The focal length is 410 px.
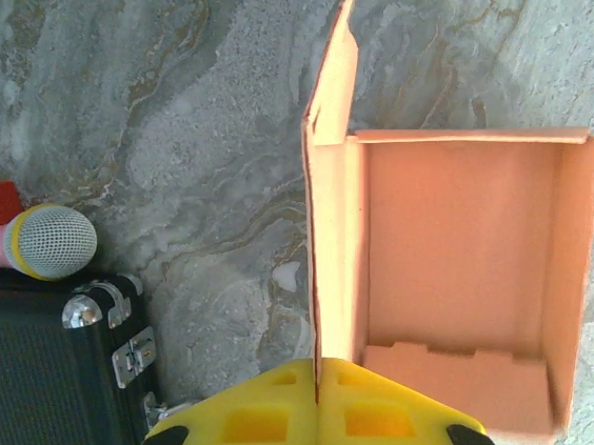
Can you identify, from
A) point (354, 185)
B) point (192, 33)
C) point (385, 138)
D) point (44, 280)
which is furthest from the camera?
point (44, 280)

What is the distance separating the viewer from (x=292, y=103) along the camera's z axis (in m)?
0.245

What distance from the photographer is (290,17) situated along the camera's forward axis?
0.768ft

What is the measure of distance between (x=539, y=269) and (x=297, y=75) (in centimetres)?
17.6

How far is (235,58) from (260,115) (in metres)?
0.036

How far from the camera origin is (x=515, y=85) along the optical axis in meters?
0.211

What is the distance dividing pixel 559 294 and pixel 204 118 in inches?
8.91

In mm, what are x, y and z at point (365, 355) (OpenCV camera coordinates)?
(42, 80, 247)

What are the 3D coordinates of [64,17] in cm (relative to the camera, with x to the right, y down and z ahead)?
(-15.1, -13.3, 27.2)

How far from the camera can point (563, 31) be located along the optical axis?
0.200 meters

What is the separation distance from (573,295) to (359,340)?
114 mm

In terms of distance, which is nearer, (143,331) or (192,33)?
(192,33)

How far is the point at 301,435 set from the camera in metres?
0.061

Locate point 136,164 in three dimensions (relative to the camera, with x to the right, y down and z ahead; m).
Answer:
(-0.109, -0.039, 0.284)

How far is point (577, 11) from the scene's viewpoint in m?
0.196

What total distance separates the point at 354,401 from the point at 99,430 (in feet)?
0.852

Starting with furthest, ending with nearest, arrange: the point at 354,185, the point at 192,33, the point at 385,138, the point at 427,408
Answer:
1. the point at 192,33
2. the point at 354,185
3. the point at 385,138
4. the point at 427,408

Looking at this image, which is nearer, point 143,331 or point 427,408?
point 427,408

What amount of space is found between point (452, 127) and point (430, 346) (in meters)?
0.132

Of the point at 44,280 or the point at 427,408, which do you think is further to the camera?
the point at 44,280

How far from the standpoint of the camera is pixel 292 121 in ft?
0.813

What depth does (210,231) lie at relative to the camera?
28.1 cm

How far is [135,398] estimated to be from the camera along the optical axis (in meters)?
0.282
